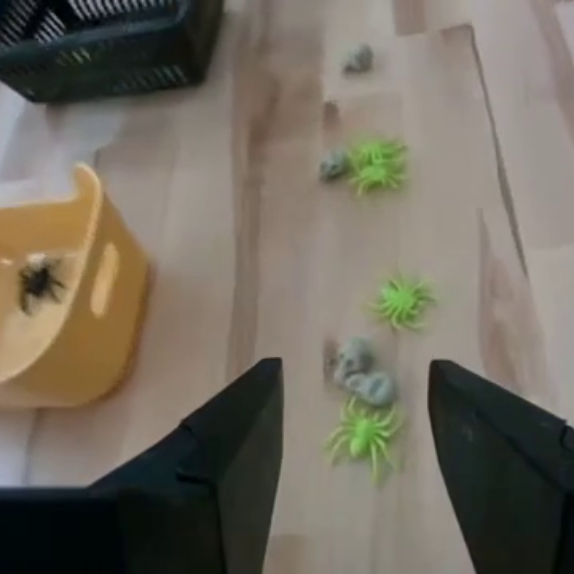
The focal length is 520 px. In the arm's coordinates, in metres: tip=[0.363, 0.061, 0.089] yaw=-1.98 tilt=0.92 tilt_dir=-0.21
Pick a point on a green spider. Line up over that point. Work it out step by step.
Green spider: pixel (364, 431)
Going straight down, the gripper lands at: (403, 476)
Error right in the image ≈ -0.013 m
Error up in the image ≈ 0.017 m
Image right, in the arm's axes = (cos(yaw), sin(yaw)) = (cos(-1.98), sin(-1.98)) = (-0.398, -0.917)
Image up, in the arm's axes = (-sin(yaw), cos(yaw)) = (0.917, -0.398)
Move = error right × image right + error up × image up = -0.013 × (-0.398, -0.917) + 0.017 × (0.917, -0.398) = (0.021, 0.005) m
Goal = tip + move = (0.363, 0.061) + (0.021, 0.005) = (0.384, 0.066) m
Length of the move = √(0.021² + 0.005²) = 0.022 m
Lined up before moving (within 0.02 m)? 0.022 ≥ 0.02, so no
